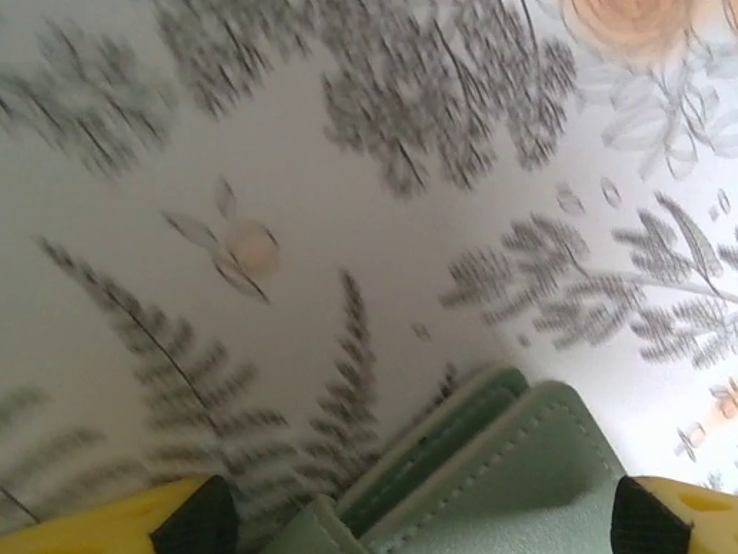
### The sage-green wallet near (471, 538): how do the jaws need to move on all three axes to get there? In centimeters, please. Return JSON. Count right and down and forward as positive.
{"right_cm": 0.8, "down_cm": 0.5, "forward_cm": -0.3}

